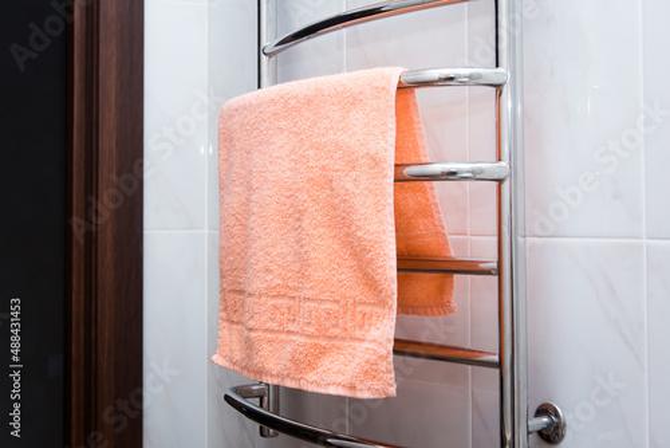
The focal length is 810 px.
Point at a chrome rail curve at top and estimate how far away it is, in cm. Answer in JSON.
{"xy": [453, 78], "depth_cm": 96.4}
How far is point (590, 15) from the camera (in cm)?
99.6
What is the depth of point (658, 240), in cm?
94.2
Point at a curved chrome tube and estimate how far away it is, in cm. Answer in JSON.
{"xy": [452, 172], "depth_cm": 94.2}
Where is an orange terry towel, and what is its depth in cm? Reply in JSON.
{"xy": [322, 232], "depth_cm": 102.2}
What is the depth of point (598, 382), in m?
0.987
